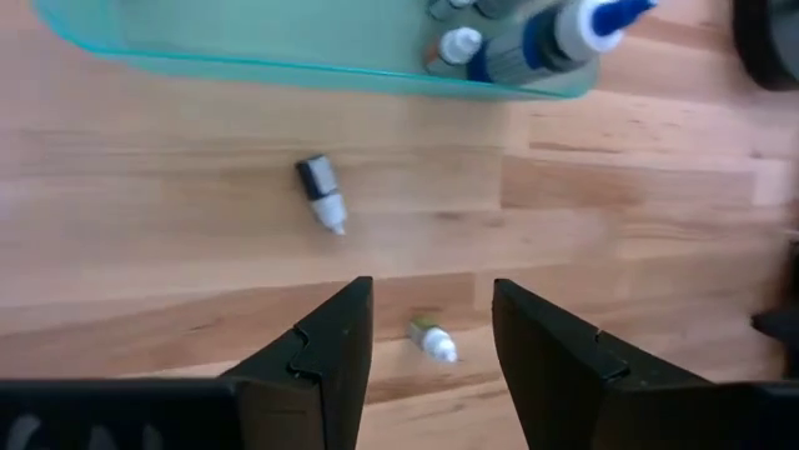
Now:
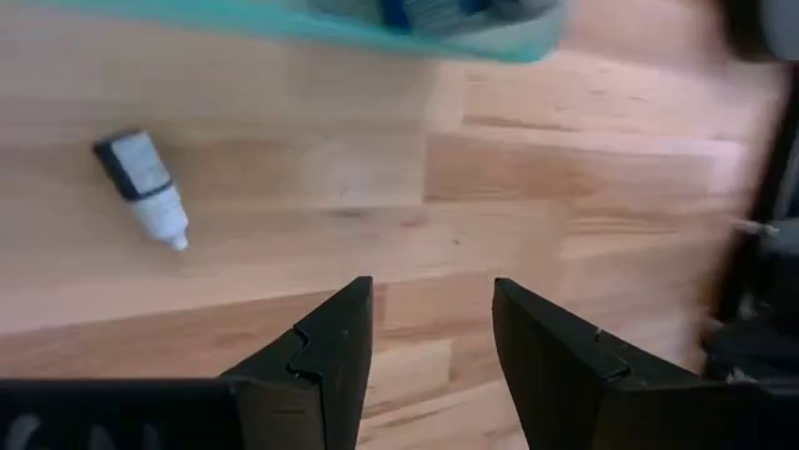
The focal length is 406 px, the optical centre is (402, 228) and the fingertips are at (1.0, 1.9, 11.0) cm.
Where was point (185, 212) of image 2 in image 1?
[344, 209]
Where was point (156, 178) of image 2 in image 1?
[329, 185]
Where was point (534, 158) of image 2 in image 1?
[586, 174]
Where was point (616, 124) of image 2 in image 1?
[655, 146]
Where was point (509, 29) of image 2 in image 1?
[559, 77]
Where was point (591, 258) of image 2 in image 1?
[644, 260]
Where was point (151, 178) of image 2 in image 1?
[326, 185]
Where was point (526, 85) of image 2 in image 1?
[576, 118]
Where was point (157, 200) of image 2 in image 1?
[328, 200]
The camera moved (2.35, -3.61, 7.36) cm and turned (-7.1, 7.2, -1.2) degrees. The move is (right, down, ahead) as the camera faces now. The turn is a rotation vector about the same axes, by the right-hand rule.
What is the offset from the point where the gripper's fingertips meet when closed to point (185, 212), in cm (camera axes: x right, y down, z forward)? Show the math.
In image 1: (344, 209)
Lens distortion: small
With the camera's turn undone = (344, 209) rotated by (7.1, -7.2, 1.2) degrees = (290, 155)
Disparity in x = 290 − 185 = 105 px
Pixels from centre = 290 − 402 = -112 px
Depth = (focal length × move right − pixels from centre × move ahead) / disparity = (406 × 2.35 − (-112) × 7.36) / 105 = (954.1 − (-824.32)) / 105 = 1778.42 / 105 = 16.9 cm
Right of the camera = (x − centre x) × depth / focal length = (185 − 402) × 16.9 / 406 = -9.0 cm
Down from the camera = (y − centre y) × depth / focal length = (212 − 228) × 16.9 / 406 = -0.7 cm
Offset = (right, down, depth) − fingertips = (-9.0, -0.7, 16.9) − (1.0, 1.9, 11.0) = (-10.0, -2.6, 5.9) cm
Between the fingers? no
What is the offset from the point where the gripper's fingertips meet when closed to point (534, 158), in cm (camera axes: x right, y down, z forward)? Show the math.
In image 1: (586, 174)
Lens distortion: small
With the camera's turn undone = (586, 174) rotated by (7.1, -7.2, 1.2) degrees = (533, 129)
Disparity in y = 129 − 158 = -29 px
Pixels from centre = 129 − 228 = -99 px
Depth = (focal length × move down − pixels from centre × move ahead) / disparity = (406 × (-3.61) − (-99) × 7.36) / (-29) = (-1465.66 − (-728.64)) / (-29) = -737.02 / (-29) = 25.4 cm
Right of the camera = (x − centre x) × depth / focal length = (534 − 402) × 25.4 / 406 = 8.3 cm
Down from the camera = (y − centre y) × depth / focal length = (158 − 228) × 25.4 / 406 = -4.4 cm
Offset = (right, down, depth) − fingertips = (8.3, -4.4, 25.4) − (1.0, 1.9, 11.0) = (7.3, -6.3, 14.4) cm
Between the fingers? no
